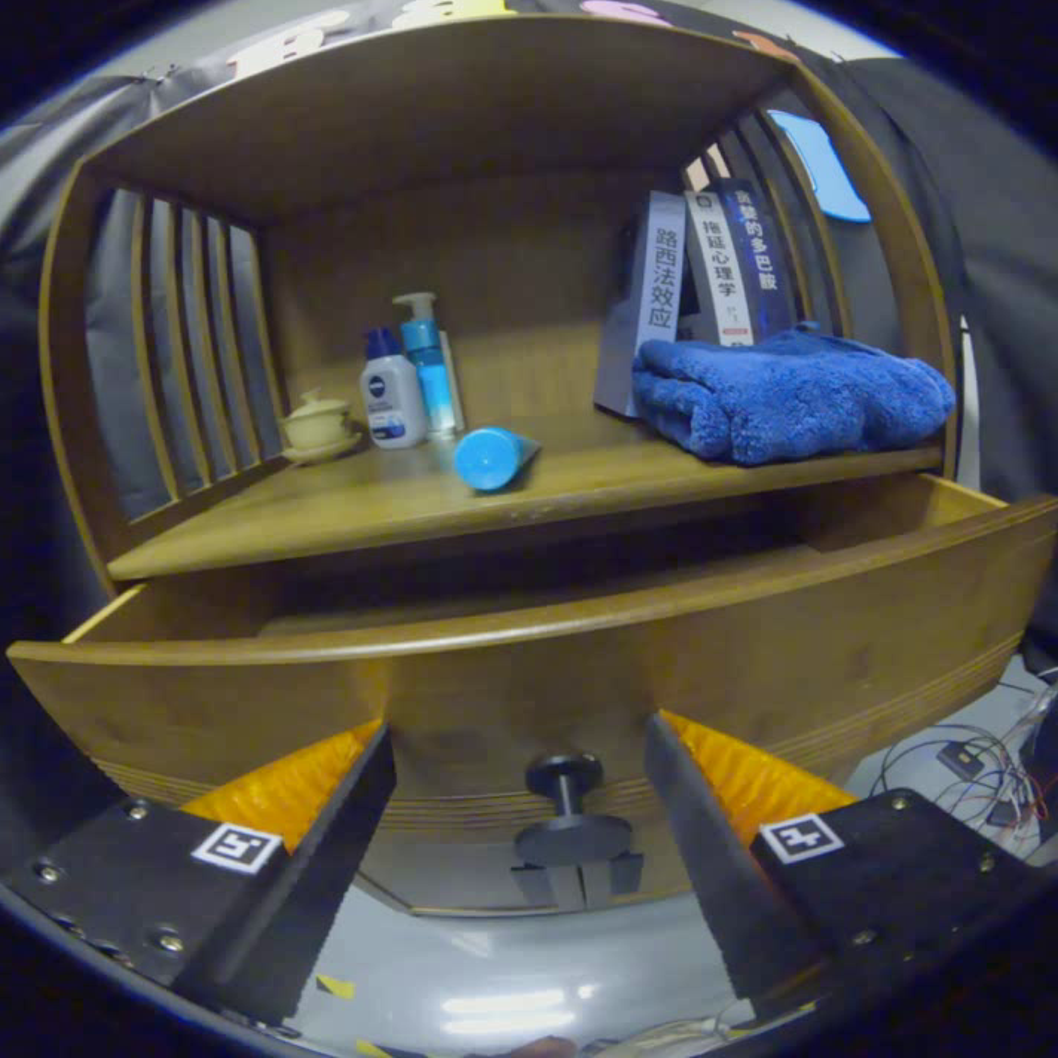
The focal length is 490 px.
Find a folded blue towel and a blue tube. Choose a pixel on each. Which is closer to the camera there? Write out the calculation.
Folded blue towel: pixel (791, 391), depth ≈ 19.3 cm
Blue tube: pixel (494, 458), depth ≈ 22.9 cm
Depths: 19.3 < 22.9
Closer: folded blue towel
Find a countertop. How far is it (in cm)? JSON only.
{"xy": [393, 508], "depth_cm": 24.5}
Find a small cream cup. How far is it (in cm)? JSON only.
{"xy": [320, 425], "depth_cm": 44.6}
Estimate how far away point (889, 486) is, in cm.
25.3
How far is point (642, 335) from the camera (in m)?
0.359
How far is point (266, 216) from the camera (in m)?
0.389
